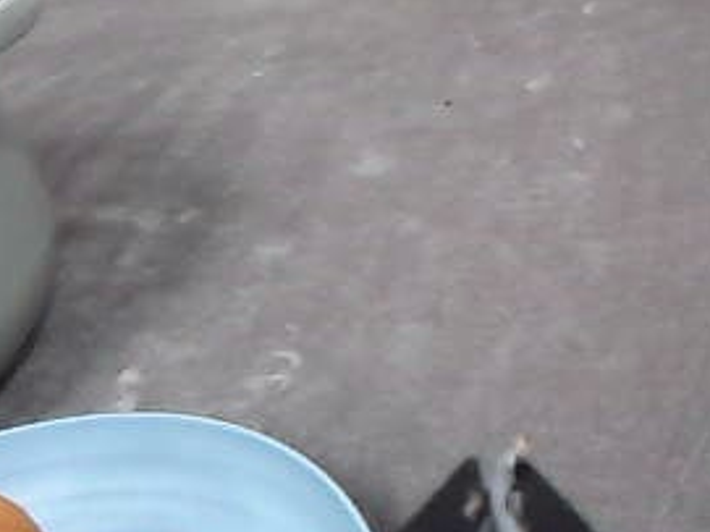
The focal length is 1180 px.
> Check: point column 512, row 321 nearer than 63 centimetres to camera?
Yes
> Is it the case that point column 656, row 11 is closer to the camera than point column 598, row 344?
No
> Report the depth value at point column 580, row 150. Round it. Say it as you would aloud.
Forty-five centimetres
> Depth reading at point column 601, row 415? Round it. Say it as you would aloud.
Thirty-two centimetres
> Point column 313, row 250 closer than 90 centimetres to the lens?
Yes
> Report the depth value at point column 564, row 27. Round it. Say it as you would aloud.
Fifty-five centimetres
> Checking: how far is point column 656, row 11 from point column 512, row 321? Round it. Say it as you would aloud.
Twenty-four centimetres
